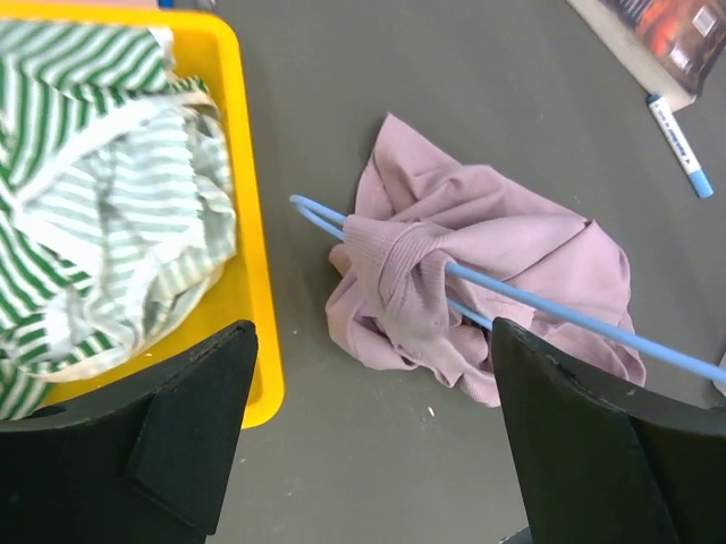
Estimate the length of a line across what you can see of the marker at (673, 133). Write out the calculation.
Physical size ~ 12.1 cm
Edges: (653, 96), (706, 196)
Apparent size = sqrt((706 - 653)**2 + (196 - 96)**2) = 113 px
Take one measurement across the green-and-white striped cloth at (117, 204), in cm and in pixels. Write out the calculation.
Physical size ~ 19.1 cm
Edges: (117, 26), (117, 364)
Apparent size = 364 - 26 = 338 px
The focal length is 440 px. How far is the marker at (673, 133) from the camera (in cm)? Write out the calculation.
Distance = focal length * physical size / apparent size = 440 * 12.1 / 113 = 47.1 cm
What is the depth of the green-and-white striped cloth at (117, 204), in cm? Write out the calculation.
Distance = focal length * physical size / apparent size = 440 * 19.1 / 338 = 24.9 cm
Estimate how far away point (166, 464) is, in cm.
8.7
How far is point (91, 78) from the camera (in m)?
0.234
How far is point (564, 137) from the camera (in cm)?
42.7
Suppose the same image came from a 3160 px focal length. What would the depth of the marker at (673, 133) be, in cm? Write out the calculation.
Distance = focal length * physical size / apparent size = 3160 * 12.1 / 113 = 338.4 cm
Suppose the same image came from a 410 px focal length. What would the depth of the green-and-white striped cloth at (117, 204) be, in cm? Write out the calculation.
Distance = focal length * physical size / apparent size = 410 * 19.1 / 338 = 23.2 cm
